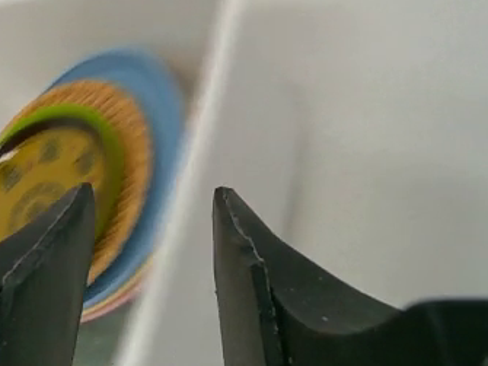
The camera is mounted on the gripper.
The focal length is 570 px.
Is the light blue plate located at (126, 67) less than 50 centimetres from the gripper's fingertips?
=> yes
